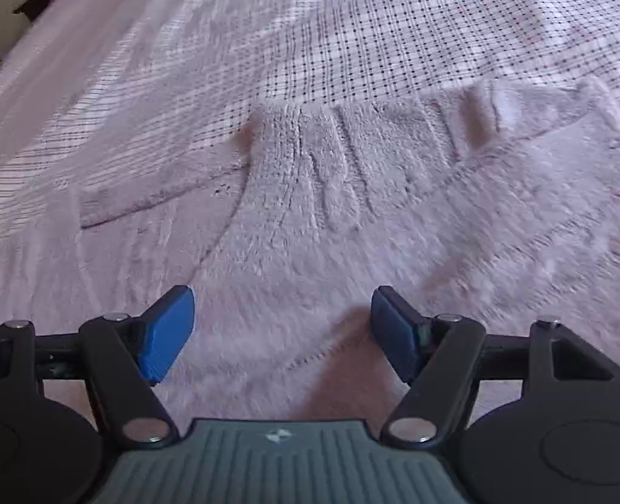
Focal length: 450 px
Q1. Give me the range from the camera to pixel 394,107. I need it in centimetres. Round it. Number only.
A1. 23

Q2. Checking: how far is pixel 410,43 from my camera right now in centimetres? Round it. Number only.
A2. 27

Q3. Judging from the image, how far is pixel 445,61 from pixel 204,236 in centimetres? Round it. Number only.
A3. 17

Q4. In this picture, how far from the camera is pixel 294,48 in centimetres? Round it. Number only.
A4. 31

